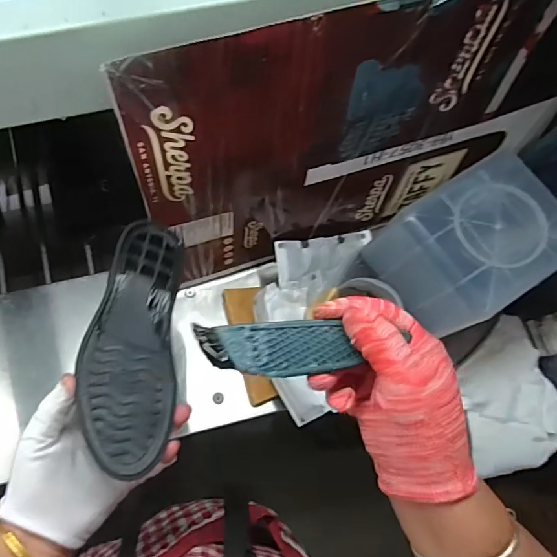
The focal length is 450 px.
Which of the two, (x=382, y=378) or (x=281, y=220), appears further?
(x=281, y=220)

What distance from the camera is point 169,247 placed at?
387 millimetres

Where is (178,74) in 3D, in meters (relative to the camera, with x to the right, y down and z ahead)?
(-0.080, -0.154, 0.344)

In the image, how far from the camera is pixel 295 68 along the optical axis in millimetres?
378

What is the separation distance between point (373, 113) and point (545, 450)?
43.8 centimetres

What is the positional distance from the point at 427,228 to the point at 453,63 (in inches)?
5.67

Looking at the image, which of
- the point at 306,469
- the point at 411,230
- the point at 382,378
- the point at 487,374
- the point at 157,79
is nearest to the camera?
the point at 382,378

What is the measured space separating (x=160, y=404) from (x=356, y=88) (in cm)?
31.7

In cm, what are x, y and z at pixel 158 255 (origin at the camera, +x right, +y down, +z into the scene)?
(-10.6, -1.9, 37.7)

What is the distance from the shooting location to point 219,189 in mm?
456

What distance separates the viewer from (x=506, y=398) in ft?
1.936

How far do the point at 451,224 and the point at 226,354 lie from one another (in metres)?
0.291

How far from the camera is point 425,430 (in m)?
0.270

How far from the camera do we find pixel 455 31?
0.410 meters

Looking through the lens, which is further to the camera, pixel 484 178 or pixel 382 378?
pixel 484 178

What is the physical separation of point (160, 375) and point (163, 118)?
0.694 ft

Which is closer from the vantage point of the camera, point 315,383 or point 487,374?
point 315,383

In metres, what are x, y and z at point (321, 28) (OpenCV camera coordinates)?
(0.028, -0.185, 0.360)

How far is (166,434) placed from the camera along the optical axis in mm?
320

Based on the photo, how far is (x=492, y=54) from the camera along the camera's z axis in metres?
0.451

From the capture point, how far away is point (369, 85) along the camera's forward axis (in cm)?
41.9

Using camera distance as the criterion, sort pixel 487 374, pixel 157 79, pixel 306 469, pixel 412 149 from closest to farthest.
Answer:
pixel 157 79
pixel 412 149
pixel 487 374
pixel 306 469

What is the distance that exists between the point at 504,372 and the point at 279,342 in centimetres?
41.9
